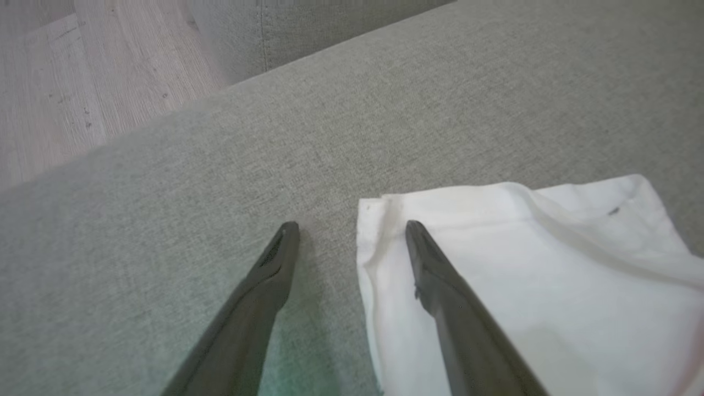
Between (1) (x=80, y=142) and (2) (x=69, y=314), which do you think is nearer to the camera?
(2) (x=69, y=314)

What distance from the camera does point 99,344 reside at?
0.101m

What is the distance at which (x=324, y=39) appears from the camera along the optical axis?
0.241 meters

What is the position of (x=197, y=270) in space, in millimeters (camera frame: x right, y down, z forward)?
(-60, 24, 104)

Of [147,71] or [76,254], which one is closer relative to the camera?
[76,254]

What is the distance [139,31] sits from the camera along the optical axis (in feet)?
1.923

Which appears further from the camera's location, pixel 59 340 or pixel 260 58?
pixel 260 58

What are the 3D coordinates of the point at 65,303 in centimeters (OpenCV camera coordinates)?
(-11.9, 3.9, 10.5)

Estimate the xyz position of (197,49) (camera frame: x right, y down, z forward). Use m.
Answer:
(-0.342, -0.356, 0.581)

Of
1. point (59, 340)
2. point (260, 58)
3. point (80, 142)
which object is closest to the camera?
point (59, 340)

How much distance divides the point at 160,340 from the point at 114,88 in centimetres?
69.6

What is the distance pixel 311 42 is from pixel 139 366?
257mm

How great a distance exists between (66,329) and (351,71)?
0.175 m

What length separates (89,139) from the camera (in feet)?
1.697

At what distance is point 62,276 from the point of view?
10.7 centimetres

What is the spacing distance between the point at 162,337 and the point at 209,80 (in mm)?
611

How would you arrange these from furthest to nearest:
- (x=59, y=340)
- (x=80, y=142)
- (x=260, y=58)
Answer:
(x=80, y=142)
(x=260, y=58)
(x=59, y=340)

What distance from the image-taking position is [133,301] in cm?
10.5

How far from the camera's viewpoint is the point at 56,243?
0.362 feet

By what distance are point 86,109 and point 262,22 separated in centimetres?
57.3

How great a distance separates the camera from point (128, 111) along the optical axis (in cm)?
53.7

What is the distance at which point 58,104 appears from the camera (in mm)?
534

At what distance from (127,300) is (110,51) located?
2.486ft
